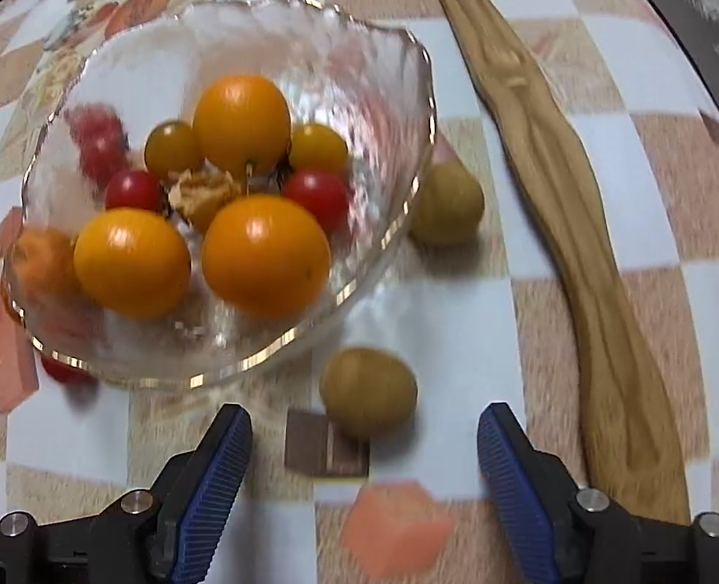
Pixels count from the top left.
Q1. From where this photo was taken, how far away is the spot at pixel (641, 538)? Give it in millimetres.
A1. 54 millimetres

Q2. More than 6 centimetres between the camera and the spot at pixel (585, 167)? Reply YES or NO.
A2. YES

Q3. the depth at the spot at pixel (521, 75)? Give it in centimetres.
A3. 15.3 centimetres

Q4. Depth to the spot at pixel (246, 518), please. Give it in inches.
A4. 4.6 inches

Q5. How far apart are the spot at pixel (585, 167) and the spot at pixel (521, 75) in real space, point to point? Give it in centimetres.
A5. 4.7 centimetres

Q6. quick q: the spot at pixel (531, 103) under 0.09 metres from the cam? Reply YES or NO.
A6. NO

